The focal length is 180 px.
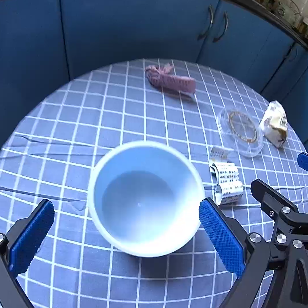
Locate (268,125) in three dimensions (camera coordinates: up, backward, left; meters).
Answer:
(0.047, -0.253, -0.197)

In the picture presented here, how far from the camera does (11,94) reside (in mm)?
269

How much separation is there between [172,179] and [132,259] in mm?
82

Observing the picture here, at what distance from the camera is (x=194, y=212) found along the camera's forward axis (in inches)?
5.06

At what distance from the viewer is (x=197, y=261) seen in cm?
15.2

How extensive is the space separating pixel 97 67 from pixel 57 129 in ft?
0.770

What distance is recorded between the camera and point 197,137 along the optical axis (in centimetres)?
22.2

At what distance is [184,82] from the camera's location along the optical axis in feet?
0.754

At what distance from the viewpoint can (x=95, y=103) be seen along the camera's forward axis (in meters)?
0.210

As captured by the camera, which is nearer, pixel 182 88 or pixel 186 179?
pixel 186 179

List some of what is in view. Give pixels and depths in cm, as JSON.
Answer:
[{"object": "pale blue cup", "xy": [144, 198], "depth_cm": 16.4}, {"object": "round checked table", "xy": [98, 285], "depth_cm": 12.0}]

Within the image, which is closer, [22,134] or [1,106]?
[22,134]

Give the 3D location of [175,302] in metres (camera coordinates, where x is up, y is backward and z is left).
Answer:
(-0.143, -0.126, -0.028)

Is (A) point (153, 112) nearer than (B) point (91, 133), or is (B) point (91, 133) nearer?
(B) point (91, 133)

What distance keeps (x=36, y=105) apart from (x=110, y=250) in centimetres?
36.9

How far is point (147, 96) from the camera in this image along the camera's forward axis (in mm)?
235

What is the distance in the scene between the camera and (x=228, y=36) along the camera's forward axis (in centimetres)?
42.8

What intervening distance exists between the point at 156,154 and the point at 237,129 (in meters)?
0.167
